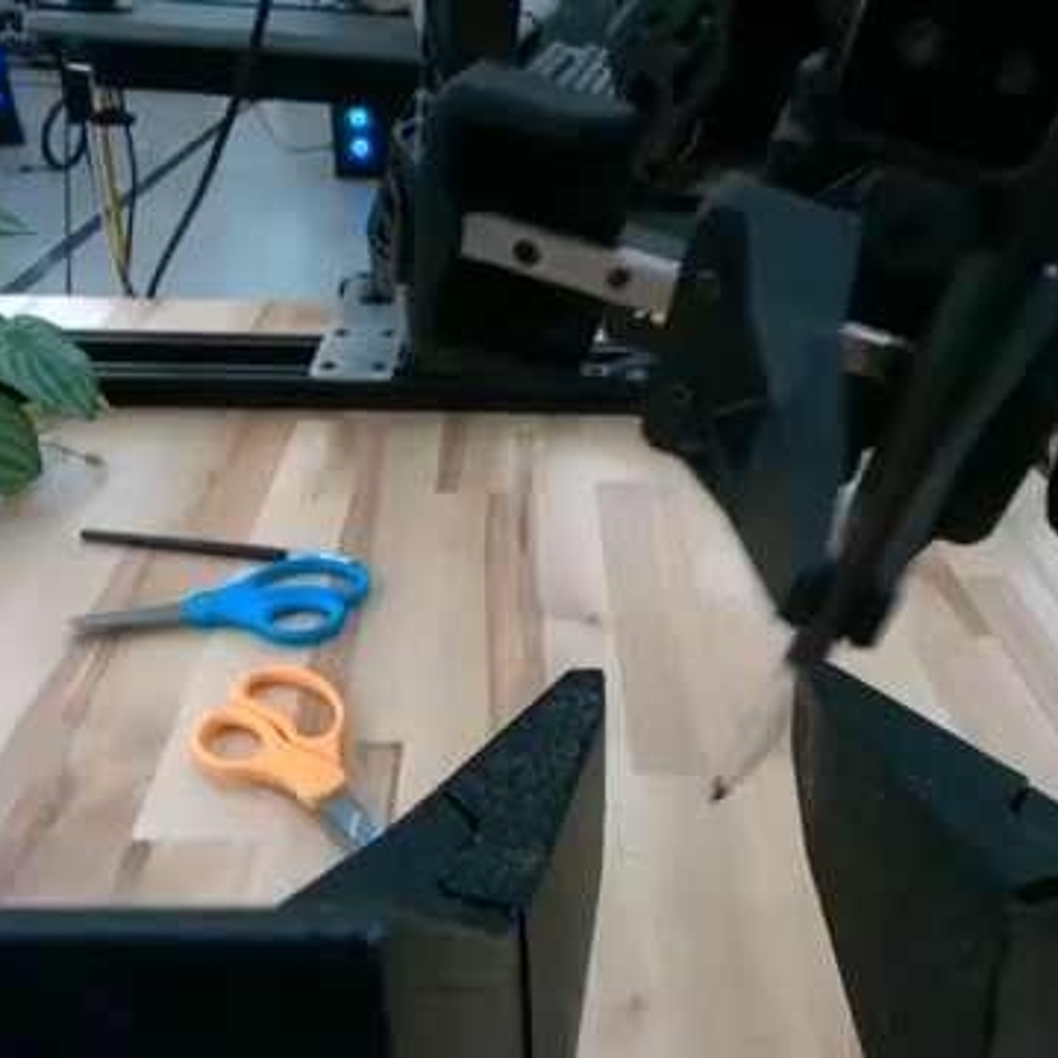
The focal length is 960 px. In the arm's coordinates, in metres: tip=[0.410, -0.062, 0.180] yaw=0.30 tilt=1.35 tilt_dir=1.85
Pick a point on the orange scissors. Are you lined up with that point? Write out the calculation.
Orange scissors: at (292, 765)
Spot straight below the gripper: below the image
Offset right in the image ≈ -0.113 m
Offset up in the image ≈ 0.162 m
Image right, in the arm's axes = (cos(yaw), sin(yaw)) = (cos(0.30), sin(0.30)) = (0.955, 0.296)
Image up, in the arm's axes = (-sin(yaw), cos(yaw)) = (-0.296, 0.955)
Move = offset right × image right + offset up × image up = -0.113 × (0.955, 0.296) + 0.162 × (-0.296, 0.955) = (-0.156, 0.121) m
New position = tip + move = (0.410, -0.062) + (-0.156, 0.121) = (0.254, 0.059) m
Distance to move = √((-0.156)² + 0.121²) = 0.197 m
Lined up (within 0.02 m)? 0.197 ≥ 0.02, so no
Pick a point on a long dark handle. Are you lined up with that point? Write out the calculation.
Long dark handle: at (186, 545)
Spot straight below the gripper: below the image
Offset right in the image ≈ -0.202 m
Offset up in the image ≈ 0.299 m
Image right, in the arm's axes = (cos(yaw), sin(yaw)) = (cos(0.30), sin(0.30)) = (0.955, 0.296)
Image up, in the arm's axes = (-sin(yaw), cos(yaw)) = (-0.296, 0.955)
Move = offset right × image right + offset up × image up = -0.202 × (0.955, 0.296) + 0.299 × (-0.296, 0.955) = (-0.281, 0.226) m
New position = tip + move = (0.410, -0.062) + (-0.281, 0.226) = (0.129, 0.164) m
Distance to move = √((-0.281)² + 0.226²) = 0.361 m
Lined up (within 0.02 m)? 0.361 ≥ 0.02, so no
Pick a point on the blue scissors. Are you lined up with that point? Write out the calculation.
Blue scissors: at (254, 601)
Spot straight below the gripper: below the image
Offset right in the image ≈ -0.155 m
Offset up in the image ≈ 0.255 m
Image right, in the arm's axes = (cos(yaw), sin(yaw)) = (cos(0.30), sin(0.30)) = (0.955, 0.296)
Image up, in the arm's axes = (-sin(yaw), cos(yaw)) = (-0.296, 0.955)
Move = offset right × image right + offset up × image up = -0.155 × (0.955, 0.296) + 0.255 × (-0.296, 0.955) = (-0.224, 0.198) m
New position = tip + move = (0.410, -0.062) + (-0.224, 0.198) = (0.186, 0.136) m
Distance to move = √((-0.224)² + 0.198²) = 0.299 m
Lined up (within 0.02 m)? 0.299 ≥ 0.02, so no
